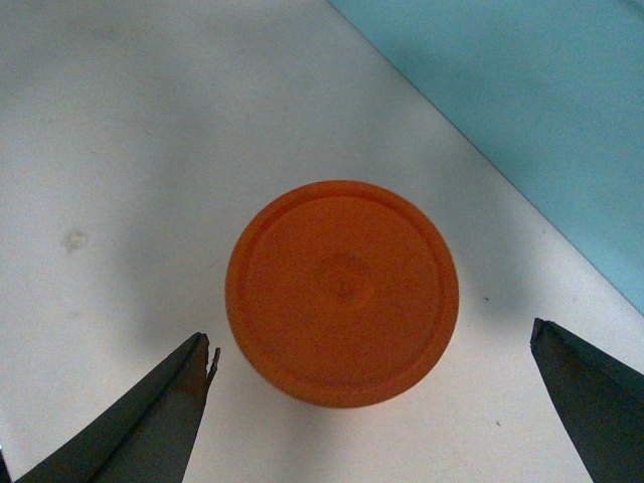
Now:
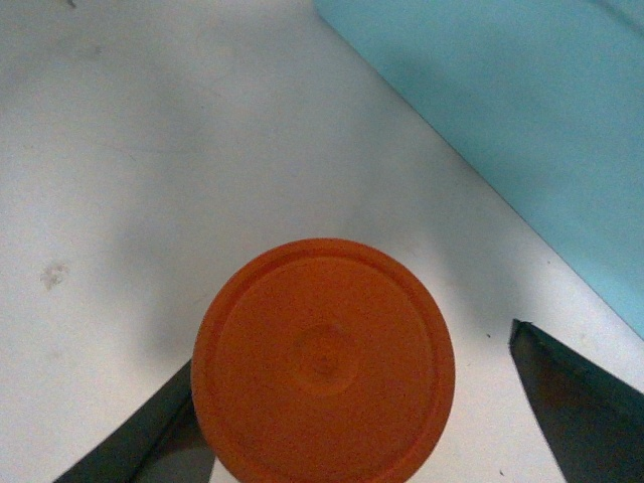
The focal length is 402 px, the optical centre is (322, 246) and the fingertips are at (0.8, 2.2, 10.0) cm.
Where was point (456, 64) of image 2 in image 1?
[457, 53]
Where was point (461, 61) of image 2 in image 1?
[462, 51]
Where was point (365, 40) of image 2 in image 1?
[374, 29]
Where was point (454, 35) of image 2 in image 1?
[456, 30]
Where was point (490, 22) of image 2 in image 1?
[489, 19]
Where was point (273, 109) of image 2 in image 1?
[282, 87]
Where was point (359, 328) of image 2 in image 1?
[374, 256]
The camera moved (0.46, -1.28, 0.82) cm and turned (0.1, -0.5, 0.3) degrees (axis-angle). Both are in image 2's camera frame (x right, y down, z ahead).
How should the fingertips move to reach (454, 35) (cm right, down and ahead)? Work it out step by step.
Same point in image 1: (456, 30)
Lens distortion: small
Corrected for the turn = (456, 30) rotated by (-0.1, 0.5, -0.3) degrees = (459, 30)
Disparity in x = 459 - 454 = 5 px, too small to triangulate
Depth ≈ 13.8 cm
Right of the camera = (x - centre x) * depth / focal length = (454 - 322) * 13.8 / 402 = 4.5 cm
Down from the camera = (y - centre y) * depth / focal length = (35 - 246) * 13.8 / 402 = -7.2 cm
Offset = (right, down, depth) - fingertips = (4.5, -7.2, 13.8) - (0.8, 2.2, 10.0) = (3.7, -9.4, 3.8) cm
Is that point where the fingertips would close? no
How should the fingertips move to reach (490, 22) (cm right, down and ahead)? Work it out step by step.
Same point in image 1: (489, 19)
Lens distortion: small
Corrected for the turn = (489, 19) rotated by (-0.1, 0.5, -0.3) degrees = (492, 18)
Disparity in y = 18 - 22 = -4 px, too small to triangulate
Depth ≈ 12.1 cm
Right of the camera = (x - centre x) * depth / focal length = (490 - 322) * 12.1 / 402 = 5.1 cm
Down from the camera = (y - centre y) * depth / focal length = (22 - 246) * 12.1 / 402 = -6.7 cm
Offset = (right, down, depth) - fingertips = (5.1, -6.7, 12.1) - (0.8, 2.2, 10.0) = (4.3, -8.9, 2.1) cm
Is that point where the fingertips would close? no
